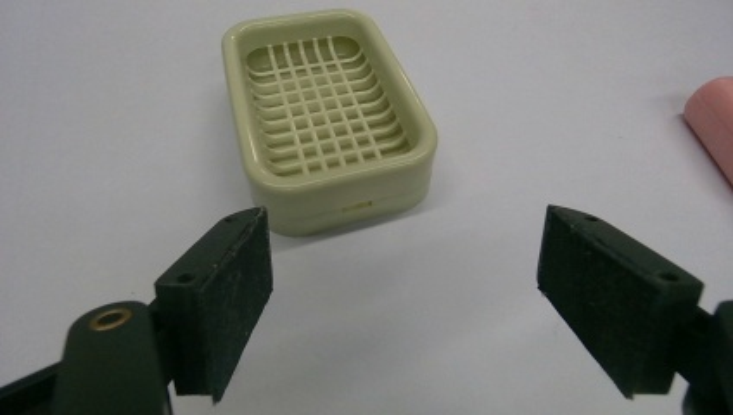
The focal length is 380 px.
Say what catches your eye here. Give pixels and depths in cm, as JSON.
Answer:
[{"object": "unmarked slatted soap dish", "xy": [325, 118], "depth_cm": 18.8}]

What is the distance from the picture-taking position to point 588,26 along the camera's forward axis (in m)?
0.276

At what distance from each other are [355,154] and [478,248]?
7.1cm

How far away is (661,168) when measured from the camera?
203 mm

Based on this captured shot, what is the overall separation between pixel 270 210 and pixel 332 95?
7.6cm

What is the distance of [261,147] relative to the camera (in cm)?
16.4

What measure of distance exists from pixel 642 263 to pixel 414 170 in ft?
0.324

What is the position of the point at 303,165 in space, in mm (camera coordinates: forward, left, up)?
(172, 29, 20)

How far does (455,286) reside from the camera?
0.160 m

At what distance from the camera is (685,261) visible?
0.172 m

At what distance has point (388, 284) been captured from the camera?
0.522 ft

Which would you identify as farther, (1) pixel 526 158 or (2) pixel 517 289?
(1) pixel 526 158

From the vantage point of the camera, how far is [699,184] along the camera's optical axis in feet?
0.651

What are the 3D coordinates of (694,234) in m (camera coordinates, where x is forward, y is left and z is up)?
(0.181, -0.159, -0.013)

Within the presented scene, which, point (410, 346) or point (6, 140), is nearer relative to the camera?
point (410, 346)

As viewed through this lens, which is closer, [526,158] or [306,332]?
[306,332]

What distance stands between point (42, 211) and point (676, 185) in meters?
0.314

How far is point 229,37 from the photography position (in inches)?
7.73
